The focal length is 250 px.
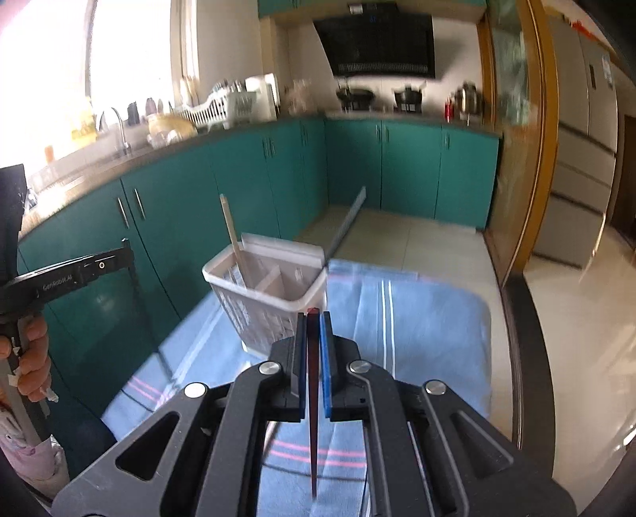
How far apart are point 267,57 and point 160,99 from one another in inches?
41.95

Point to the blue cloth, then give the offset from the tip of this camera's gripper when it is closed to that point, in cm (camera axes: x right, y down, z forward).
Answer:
[417, 330], offset (16.9, 8.2, 23.6)

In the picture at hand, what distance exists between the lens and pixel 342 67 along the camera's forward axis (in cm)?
161.1

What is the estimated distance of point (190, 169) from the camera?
28.63 inches

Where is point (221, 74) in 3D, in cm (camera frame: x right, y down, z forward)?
(-63.4, -125.9, 124.5)

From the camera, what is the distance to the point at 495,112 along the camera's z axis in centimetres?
123.1

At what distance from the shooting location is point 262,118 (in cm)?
114.4

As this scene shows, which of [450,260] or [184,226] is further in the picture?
[450,260]

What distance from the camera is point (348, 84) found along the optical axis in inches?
68.17

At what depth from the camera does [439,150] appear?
1.383 m

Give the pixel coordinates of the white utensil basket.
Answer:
(274, 294)

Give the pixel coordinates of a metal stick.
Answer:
(346, 223)

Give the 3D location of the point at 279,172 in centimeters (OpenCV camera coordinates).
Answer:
(-18.5, -45.8, 124.4)

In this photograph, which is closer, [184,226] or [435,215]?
[184,226]

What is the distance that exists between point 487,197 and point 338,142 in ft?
3.855

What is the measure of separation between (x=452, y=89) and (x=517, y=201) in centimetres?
119.0

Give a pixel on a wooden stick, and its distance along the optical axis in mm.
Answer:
[233,239], 319 mm

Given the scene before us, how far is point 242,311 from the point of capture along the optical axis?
28.5cm

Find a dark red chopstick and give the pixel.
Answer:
[313, 418]

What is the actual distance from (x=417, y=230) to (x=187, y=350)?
162.6 centimetres

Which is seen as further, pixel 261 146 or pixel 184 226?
pixel 261 146

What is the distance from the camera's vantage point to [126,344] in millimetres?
572
